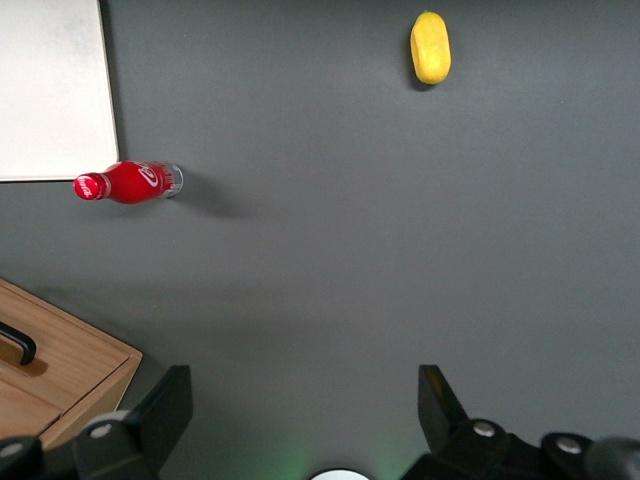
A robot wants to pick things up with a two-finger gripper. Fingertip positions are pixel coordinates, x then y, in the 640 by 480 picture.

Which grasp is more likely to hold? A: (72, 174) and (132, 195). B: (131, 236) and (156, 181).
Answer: A

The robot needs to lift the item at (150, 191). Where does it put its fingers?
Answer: [[93, 160], [109, 211]]

